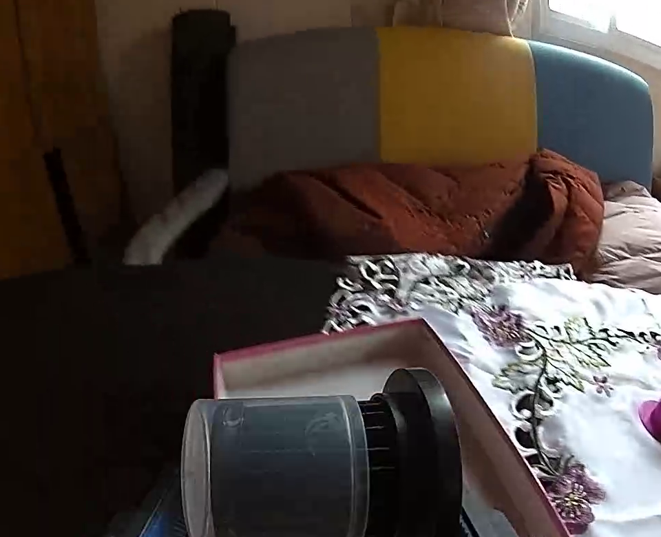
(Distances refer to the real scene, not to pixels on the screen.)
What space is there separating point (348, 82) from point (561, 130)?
52.9 cm

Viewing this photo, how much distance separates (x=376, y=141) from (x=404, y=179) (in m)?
0.16

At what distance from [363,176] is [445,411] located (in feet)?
2.65

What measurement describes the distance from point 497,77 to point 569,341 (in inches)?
29.99

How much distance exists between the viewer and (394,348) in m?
0.37

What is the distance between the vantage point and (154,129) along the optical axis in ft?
4.33

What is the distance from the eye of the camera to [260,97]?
100.0 cm

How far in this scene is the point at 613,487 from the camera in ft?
0.78

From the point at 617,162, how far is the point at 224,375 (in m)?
1.09

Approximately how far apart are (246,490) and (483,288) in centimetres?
45.4

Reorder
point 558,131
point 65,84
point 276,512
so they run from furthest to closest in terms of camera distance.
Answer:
point 65,84, point 558,131, point 276,512

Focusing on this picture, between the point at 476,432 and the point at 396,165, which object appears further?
the point at 396,165

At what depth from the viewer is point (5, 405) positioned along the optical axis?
0.33 metres

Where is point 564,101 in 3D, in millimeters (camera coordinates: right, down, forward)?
(579, -446, 891)

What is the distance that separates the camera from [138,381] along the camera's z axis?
36.5cm

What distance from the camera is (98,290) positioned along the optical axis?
531mm

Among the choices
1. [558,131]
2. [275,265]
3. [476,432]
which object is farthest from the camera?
[558,131]

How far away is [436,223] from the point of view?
747 mm

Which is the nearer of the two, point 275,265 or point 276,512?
point 276,512

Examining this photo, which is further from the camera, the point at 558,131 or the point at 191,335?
the point at 558,131

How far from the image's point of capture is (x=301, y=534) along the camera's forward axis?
0.08 m

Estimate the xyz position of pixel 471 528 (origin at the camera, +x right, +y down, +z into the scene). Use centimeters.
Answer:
(3.1, 5.4, 7.4)

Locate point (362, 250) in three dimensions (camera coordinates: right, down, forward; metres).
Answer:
(0.053, -0.031, 0.704)
